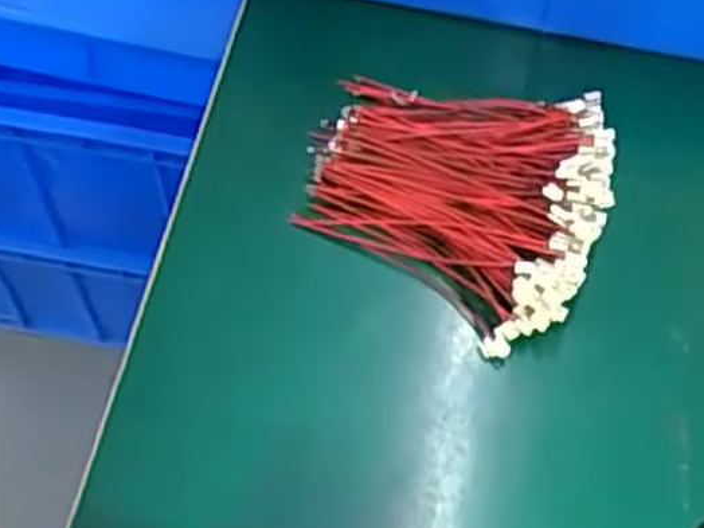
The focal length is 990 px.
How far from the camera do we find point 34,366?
1272 millimetres

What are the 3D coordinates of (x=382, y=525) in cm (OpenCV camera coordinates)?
(1.3, 11.1, 42.1)

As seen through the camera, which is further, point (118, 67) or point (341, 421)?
point (118, 67)

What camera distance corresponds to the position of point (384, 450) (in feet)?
1.45

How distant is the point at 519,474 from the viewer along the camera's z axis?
431 mm

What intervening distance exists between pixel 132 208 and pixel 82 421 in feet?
1.08

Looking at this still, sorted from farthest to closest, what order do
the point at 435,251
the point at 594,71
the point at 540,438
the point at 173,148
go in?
1. the point at 173,148
2. the point at 594,71
3. the point at 435,251
4. the point at 540,438

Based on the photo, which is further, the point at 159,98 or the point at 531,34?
the point at 159,98

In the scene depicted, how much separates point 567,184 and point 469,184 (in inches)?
1.97

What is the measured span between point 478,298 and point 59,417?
2.977ft

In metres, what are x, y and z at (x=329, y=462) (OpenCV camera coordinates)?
(-0.009, 0.087, 0.436)

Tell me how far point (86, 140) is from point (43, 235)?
0.22 m

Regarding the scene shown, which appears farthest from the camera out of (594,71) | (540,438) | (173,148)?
(173,148)

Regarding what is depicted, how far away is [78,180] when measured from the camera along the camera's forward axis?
1.06 m

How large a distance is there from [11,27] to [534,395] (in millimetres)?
638

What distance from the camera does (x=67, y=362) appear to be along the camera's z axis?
4.178 feet

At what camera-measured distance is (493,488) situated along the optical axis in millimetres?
430

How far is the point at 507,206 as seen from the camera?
0.47m

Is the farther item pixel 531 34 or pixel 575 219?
pixel 531 34

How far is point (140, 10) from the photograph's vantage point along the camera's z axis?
3.115 feet

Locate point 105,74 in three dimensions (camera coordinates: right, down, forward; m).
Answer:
(-0.220, -0.171, 0.909)

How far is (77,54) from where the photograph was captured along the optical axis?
89.8 centimetres

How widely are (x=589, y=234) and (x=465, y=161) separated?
0.07 m
